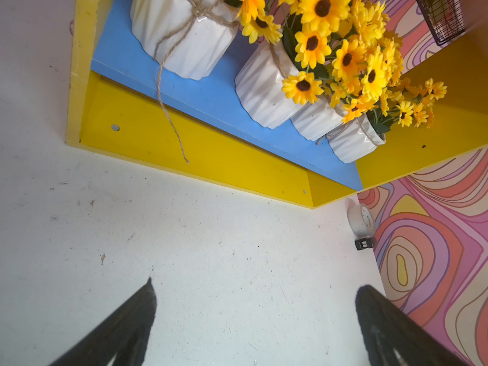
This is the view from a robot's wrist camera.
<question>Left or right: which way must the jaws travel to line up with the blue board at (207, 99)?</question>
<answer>Confirmed: left.</answer>
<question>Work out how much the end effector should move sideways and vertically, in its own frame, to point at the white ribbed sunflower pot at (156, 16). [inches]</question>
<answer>The gripper should go 3.2 inches left and 4.9 inches up.</answer>
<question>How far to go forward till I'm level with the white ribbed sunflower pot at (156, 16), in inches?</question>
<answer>Around 5.8 inches forward.</answer>
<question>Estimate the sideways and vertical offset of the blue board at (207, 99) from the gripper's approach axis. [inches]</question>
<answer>The sideways and vertical offset from the gripper's axis to the blue board at (207, 99) is 2.1 inches left and 2.3 inches up.</answer>
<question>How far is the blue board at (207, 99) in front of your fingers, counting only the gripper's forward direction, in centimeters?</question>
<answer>18.1 centimeters forward.</answer>
